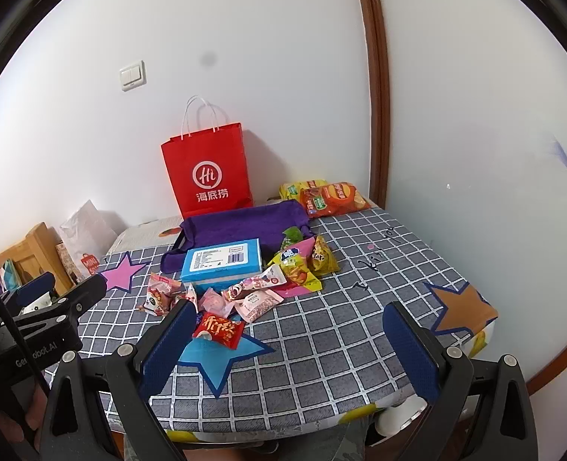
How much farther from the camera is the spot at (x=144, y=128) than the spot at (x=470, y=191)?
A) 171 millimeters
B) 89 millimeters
A) 171 millimeters

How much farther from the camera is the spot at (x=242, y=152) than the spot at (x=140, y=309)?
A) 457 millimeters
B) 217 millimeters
B) 217 millimeters

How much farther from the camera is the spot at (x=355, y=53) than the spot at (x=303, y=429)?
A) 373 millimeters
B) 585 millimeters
A) 373 millimeters

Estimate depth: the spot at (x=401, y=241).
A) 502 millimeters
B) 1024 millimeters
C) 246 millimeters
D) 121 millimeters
A) 502 millimeters

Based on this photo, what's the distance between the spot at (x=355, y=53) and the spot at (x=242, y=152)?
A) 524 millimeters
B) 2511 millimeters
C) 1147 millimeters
A) 524 millimeters

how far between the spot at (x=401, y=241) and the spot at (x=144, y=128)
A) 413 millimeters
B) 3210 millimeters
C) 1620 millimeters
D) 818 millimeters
D) 818 millimeters

